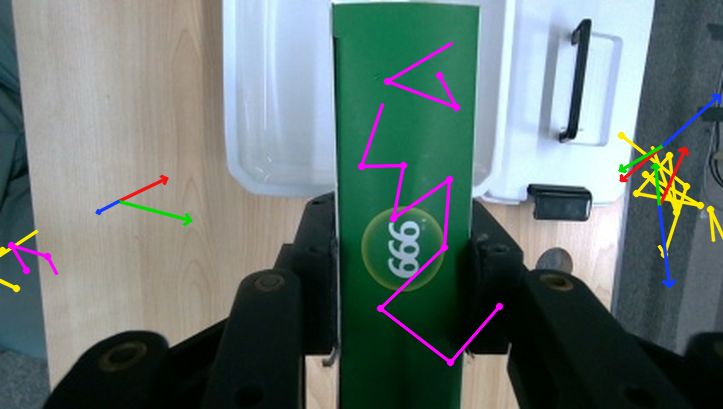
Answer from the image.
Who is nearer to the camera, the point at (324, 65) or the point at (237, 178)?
point at (237, 178)

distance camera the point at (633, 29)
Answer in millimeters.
365

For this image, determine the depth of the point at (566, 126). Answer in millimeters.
365

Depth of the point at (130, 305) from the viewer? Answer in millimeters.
337

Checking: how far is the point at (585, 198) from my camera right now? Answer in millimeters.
369

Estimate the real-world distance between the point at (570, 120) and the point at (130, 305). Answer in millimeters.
433

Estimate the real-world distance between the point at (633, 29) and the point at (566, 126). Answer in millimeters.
118

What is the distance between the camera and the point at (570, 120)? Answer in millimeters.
331

